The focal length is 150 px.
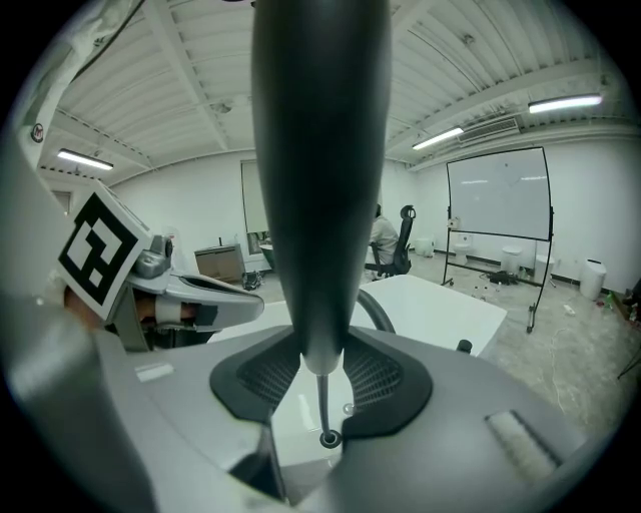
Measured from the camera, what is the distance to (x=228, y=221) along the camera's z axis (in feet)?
8.947

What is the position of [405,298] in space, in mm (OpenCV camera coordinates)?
(570, 322, 975)

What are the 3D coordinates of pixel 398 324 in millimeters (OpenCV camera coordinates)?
(515, 502, 944)

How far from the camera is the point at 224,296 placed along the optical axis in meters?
0.123

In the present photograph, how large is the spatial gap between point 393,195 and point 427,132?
1.752 metres

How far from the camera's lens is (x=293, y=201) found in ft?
0.154

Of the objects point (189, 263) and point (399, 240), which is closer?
point (399, 240)

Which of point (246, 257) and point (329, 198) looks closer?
point (329, 198)

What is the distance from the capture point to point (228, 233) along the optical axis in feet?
9.051

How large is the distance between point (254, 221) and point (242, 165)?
1.230m

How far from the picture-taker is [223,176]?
2.542 meters

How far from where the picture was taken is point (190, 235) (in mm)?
2470

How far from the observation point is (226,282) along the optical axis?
241.3cm

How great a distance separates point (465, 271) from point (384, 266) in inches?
74.39

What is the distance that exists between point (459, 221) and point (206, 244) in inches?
164.13

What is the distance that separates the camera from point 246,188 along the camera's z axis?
9.185ft

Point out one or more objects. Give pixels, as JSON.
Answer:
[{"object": "holder", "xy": [328, 439]}, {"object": "thin hose", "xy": [322, 407]}]

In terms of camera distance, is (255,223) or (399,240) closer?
(399,240)
